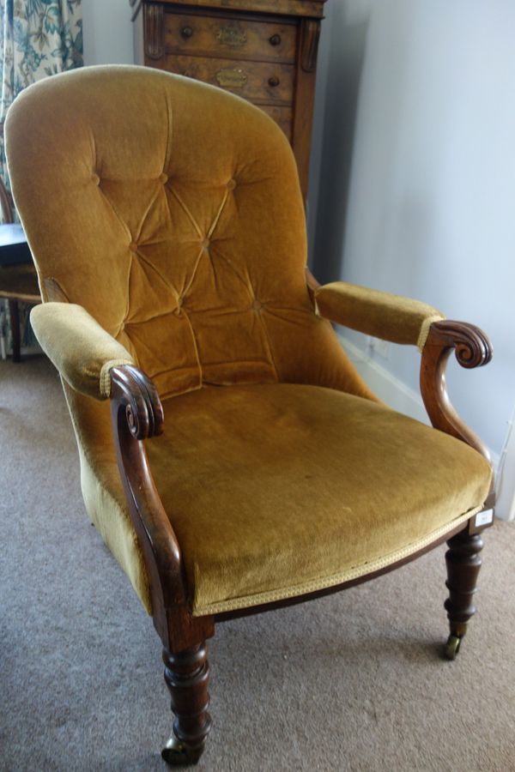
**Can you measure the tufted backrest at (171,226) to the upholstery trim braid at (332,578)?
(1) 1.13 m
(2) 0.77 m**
2

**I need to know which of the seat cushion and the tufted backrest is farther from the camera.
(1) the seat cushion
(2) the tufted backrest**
2

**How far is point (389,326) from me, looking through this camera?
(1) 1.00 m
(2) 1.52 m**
2

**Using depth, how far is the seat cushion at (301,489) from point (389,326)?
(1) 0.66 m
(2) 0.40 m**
2

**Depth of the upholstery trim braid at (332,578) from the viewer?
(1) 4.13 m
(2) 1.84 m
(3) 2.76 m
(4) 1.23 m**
4

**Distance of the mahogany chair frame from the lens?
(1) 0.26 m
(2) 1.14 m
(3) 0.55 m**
2

